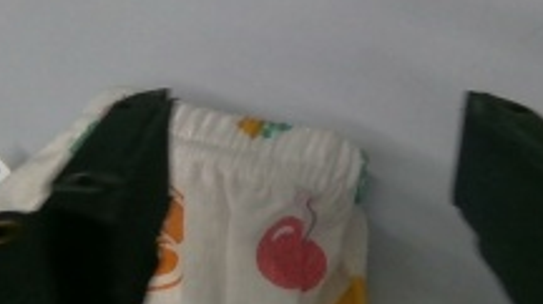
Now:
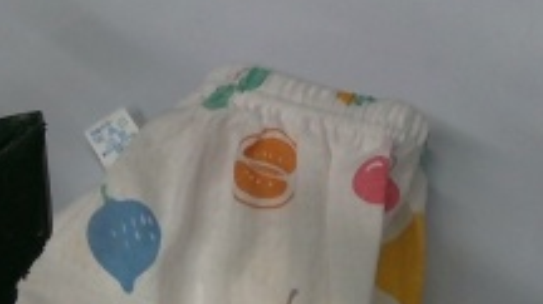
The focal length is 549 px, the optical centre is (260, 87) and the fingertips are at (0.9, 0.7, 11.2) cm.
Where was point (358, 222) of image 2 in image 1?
out of view
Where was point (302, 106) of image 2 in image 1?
[193, 145]
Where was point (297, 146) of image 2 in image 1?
[186, 204]
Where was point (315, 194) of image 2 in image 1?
[209, 275]
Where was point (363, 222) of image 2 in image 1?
out of view
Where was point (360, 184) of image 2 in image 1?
[267, 259]
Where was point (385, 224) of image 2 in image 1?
out of view
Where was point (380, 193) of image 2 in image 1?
[293, 271]
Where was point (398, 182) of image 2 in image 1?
[322, 242]
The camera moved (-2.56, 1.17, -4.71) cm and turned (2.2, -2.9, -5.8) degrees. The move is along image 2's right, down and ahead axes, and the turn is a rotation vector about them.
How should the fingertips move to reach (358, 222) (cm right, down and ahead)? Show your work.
Same point in image 1: out of view, so can't triangulate
Depth ≈ 15.4 cm
Right of the camera = (x − centre x) × depth / focal length = (358 − 260) × 15.4 / 549 = 2.7 cm
Down from the camera = (y − centre y) × depth / focal length = (222 − 87) × 15.4 / 549 = 3.8 cm
Offset = (right, down, depth) − fingertips = (2.7, 3.8, 15.4) − (0.9, 0.7, 11.2) = (1.8, 3.1, 4.2) cm
Is that point where the fingertips would close? no
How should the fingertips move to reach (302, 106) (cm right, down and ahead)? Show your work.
Same point in image 1: (193, 145)
Lens distortion: small
Corrected for the turn = (193, 145) rotated by (-2.2, 2.9, 5.8) degrees = (214, 160)
Disparity in x = 214 − 302 = -88 px
Pixels from centre = 214 − 260 = -46 px
Depth = (focal length × move right − pixels from centre × move ahead) / disparity = (549 × (-2.56) − (-46) × (-4.71)) / (-88) = (-1405.44 − 216.66) / (-88) = -1622.1 / (-88) = 18.4 cm
Right of the camera = (x − centre x) × depth / focal length = (302 − 260) × 18.4 / 549 = 1.4 cm
Down from the camera = (y − centre y) × depth / focal length = (106 − 87) × 18.4 / 549 = 0.6 cm
Offset = (right, down, depth) − fingertips = (1.4, 0.6, 18.4) − (0.9, 0.7, 11.2) = (0.5, -0.1, 7.2) cm
Is that point where the fingertips would close? no
